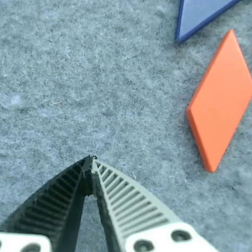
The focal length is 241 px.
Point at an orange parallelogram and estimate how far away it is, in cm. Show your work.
Pixel: (221, 102)
Edge pixels: (197, 88), (244, 112)
Size in pixels = √((244 − 197)² + (112 − 88)²) = 53 px
Actual size ≈ 2.6 cm
Depth = focal length × actual size ÷ size in pixels = 241 × 2.6 ÷ 53 = 11.8 cm
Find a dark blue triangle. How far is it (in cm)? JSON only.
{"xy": [200, 13], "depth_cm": 12.7}
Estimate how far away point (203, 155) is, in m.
0.123
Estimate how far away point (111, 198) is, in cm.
9.4
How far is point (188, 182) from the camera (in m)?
0.129
